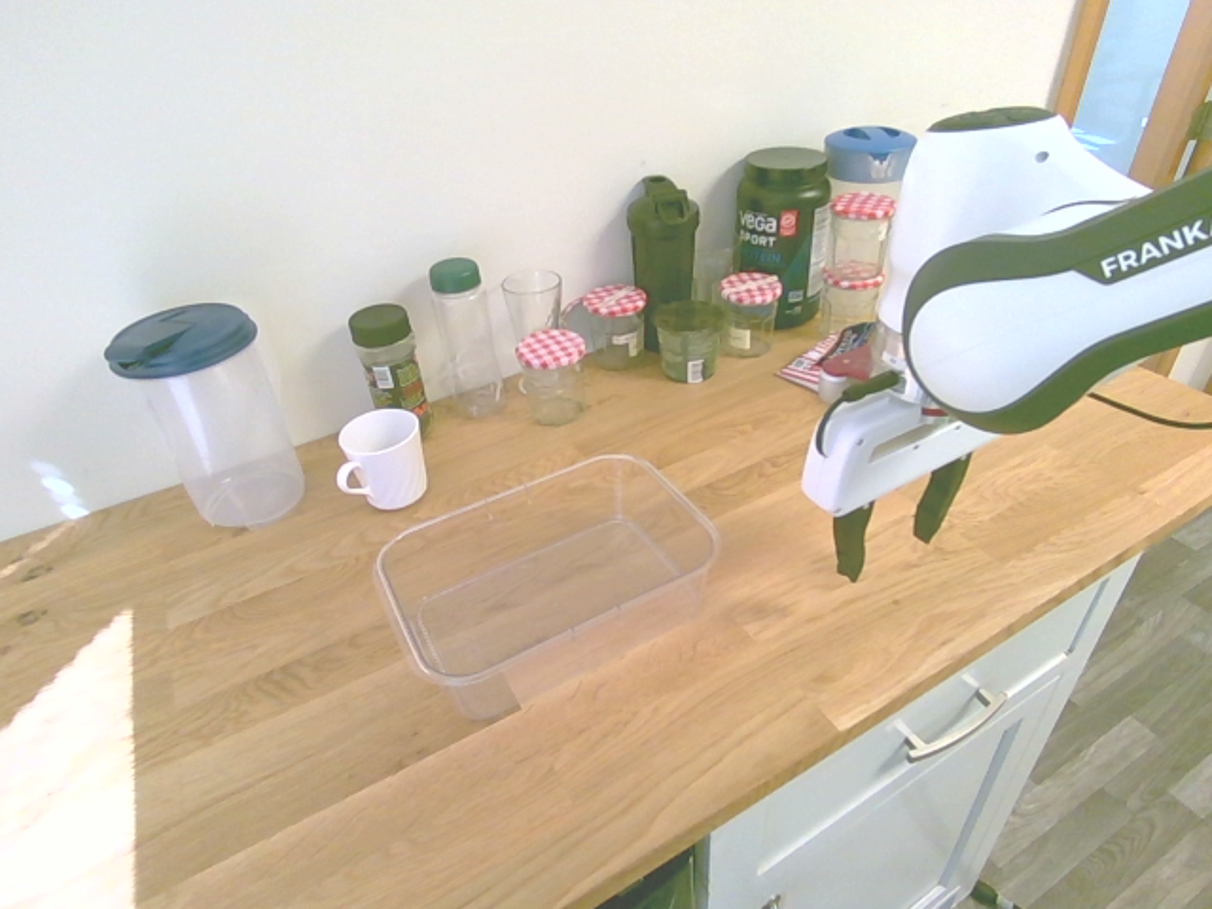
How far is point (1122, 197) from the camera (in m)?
0.390
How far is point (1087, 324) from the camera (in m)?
0.321
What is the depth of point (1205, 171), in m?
0.281
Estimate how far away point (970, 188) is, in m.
0.422
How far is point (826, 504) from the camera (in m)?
0.523
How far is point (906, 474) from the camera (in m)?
0.548
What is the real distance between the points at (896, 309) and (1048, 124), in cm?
12.9
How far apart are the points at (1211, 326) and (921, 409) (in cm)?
22.7
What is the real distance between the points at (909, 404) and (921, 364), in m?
0.135
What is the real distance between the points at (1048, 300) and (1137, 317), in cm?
3.4
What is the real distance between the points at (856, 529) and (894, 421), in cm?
9.9
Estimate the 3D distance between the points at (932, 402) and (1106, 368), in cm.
17.3
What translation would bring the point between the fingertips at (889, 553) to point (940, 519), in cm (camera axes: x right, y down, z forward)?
4.0, -3.0, -0.8
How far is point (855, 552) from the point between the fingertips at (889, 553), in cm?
6.5
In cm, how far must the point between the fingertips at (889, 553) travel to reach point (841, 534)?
7.0
